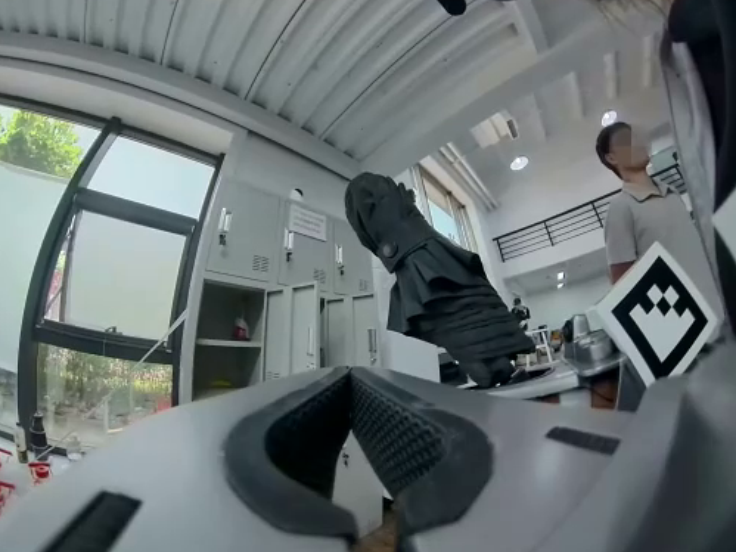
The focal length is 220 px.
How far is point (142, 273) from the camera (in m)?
1.095
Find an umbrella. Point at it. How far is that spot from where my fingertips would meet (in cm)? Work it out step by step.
Where the fingertips would meet: pixel (362, 363), depth ≈ 11.0 cm
Umbrella: pixel (443, 282), depth ≈ 17.0 cm
Forward = object depth − fingertip depth = 17.0 − 11.0 = 6.0 cm
Right of the fingertips ≈ 6.9 cm
Down from the fingertips ≈ -3.6 cm
Distance = √(forward² + right² + down²) = √(6.0² + 6.9² + (-3.6)²) = 9.8 cm
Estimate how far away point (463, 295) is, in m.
0.160
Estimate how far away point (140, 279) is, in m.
1.082
